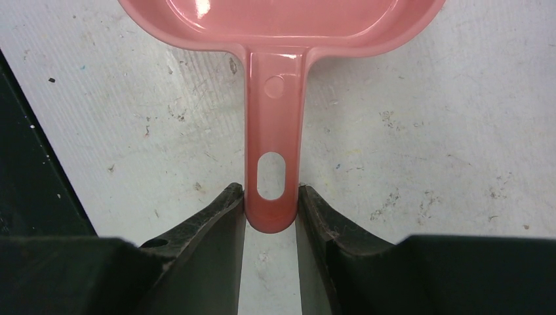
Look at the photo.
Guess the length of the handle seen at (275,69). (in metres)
0.083 m end to end.
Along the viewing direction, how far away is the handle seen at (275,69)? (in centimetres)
The handle seen at (275,69) sits about 11.5 cm away.
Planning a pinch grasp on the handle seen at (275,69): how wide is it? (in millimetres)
Looks like 24 mm.
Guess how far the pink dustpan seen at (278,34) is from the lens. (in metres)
Somewhere near 0.133 m.
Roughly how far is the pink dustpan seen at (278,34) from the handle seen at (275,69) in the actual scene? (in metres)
About 0.028 m, straight-line.
